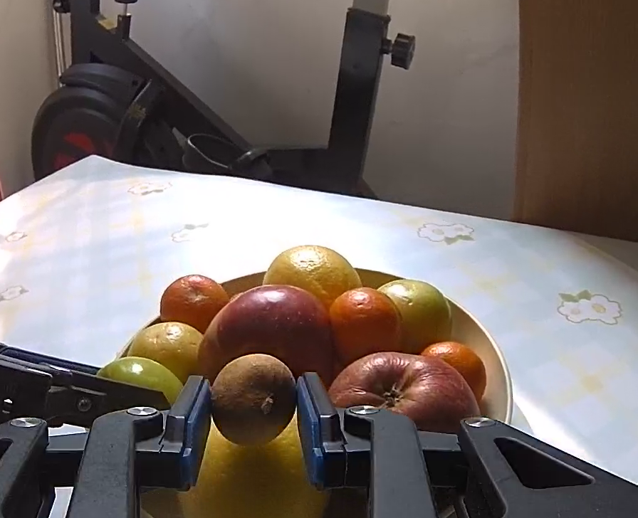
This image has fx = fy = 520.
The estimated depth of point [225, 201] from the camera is 49.7 cm.
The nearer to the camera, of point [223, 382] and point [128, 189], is point [223, 382].
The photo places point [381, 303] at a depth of 23.3 cm.
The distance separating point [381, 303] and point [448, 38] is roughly 88.7 cm.
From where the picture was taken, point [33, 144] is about 113.4 cm away.
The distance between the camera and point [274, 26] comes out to 108.4 cm.
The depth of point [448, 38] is 96.1 cm.
